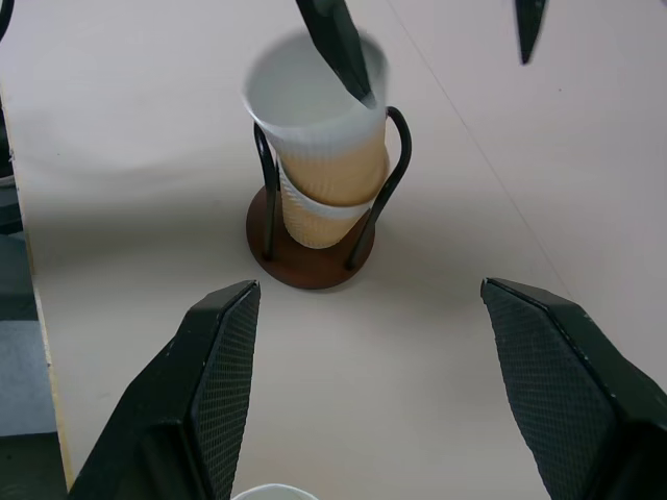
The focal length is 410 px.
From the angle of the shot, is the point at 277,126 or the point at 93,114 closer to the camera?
the point at 277,126

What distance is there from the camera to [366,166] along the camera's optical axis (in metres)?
0.22

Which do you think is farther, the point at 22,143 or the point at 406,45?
the point at 406,45

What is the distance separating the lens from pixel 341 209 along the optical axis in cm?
24.8

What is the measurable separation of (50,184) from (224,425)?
330 millimetres

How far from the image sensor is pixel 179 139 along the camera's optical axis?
34.9 cm

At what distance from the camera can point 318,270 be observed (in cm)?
31.7

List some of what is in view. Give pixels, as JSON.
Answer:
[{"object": "top cup", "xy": [318, 116]}, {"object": "wire cup holder", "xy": [311, 273]}]

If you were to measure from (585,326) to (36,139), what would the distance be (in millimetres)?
397

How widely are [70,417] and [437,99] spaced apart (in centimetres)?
40.2

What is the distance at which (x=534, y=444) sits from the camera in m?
0.08

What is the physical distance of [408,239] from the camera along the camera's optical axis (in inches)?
13.59

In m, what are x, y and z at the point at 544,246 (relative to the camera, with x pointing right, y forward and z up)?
(0.193, 0.366, 0.004)

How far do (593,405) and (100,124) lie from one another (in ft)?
1.28

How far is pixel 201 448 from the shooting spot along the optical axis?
6.1cm

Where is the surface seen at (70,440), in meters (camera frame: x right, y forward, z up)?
(-0.167, 0.263, -0.123)

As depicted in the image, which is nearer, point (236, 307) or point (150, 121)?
point (236, 307)

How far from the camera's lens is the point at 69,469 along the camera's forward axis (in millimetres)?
257
